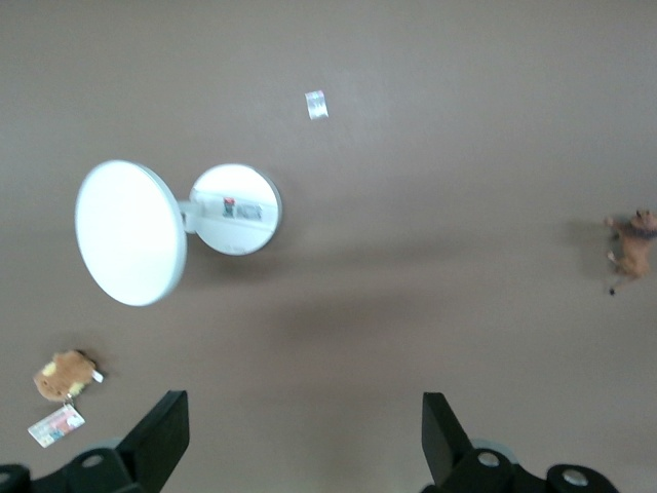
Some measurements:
- The tag at x=56, y=424 and point x=439, y=45: distance, in centimetres?
= 81.5
- Would you say point x=162, y=83 is behind the tag at x=56, y=424, depth-wise, from the camera's view? (yes/no)
= No
- Estimate the distance from the camera to point x=475, y=107. [centimetres]
= 52.7
- camera to point x=332, y=346 longer than camera to point x=439, y=45? (yes/no)
= Yes
- Depth reading at point x=15, y=163, in centimetres?
= 55.8
- What depth would a depth sensor at the camera report for point x=428, y=376, in centimetres?
= 61.2
- Estimate the real-world distance between point x=475, y=107 and point x=15, y=163. [centimetres]
= 64.3
